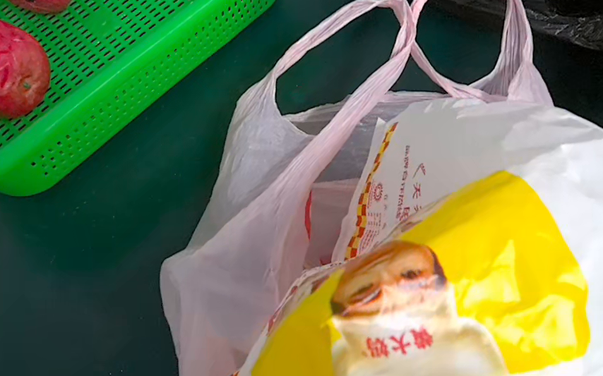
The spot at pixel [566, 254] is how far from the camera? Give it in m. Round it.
0.09
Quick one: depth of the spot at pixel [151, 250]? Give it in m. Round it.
0.39
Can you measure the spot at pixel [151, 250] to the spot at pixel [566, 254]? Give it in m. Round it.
0.35
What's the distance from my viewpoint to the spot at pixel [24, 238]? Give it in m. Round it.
0.40
